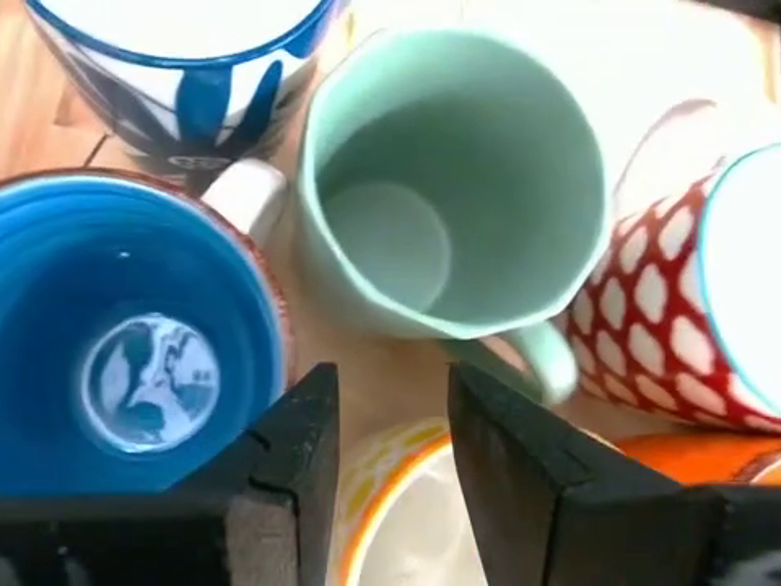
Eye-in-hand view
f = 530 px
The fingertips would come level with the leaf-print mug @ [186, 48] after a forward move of 3.7 cm.
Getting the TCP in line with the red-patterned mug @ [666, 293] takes 8.0 cm right and 0.3 cm up.
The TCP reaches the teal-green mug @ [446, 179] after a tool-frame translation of 2.7 cm right, 2.5 cm up and 11.5 cm forward.
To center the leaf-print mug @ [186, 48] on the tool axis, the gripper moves 4.9 cm left and 6.6 cm up.
